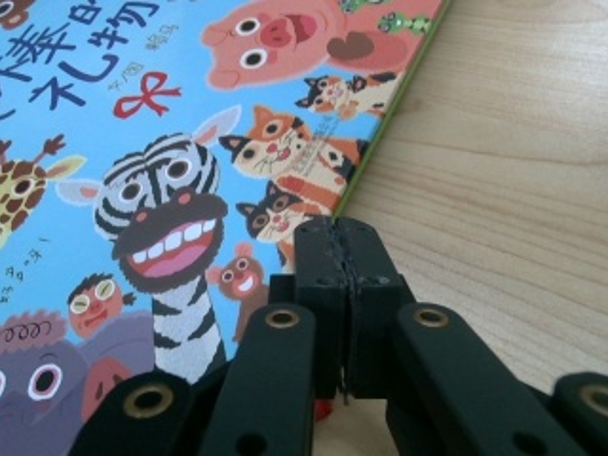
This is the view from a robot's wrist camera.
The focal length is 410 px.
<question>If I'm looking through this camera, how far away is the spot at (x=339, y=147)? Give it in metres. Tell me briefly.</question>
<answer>The distance between the lens and the spot at (x=339, y=147) is 0.108m.</answer>
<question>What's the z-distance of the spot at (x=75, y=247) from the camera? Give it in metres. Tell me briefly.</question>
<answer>Measured from the camera, the spot at (x=75, y=247) is 0.106m away.</answer>
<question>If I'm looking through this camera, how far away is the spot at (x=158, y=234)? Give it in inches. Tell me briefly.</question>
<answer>The spot at (x=158, y=234) has a depth from the camera of 4.1in.</answer>
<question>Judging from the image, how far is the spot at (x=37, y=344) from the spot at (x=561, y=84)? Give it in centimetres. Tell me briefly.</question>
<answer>From the spot at (x=37, y=344) to the spot at (x=561, y=84) it is 17.3cm.</answer>
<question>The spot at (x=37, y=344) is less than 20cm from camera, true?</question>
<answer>Yes</answer>
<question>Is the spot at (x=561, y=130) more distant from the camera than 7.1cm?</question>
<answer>Yes</answer>
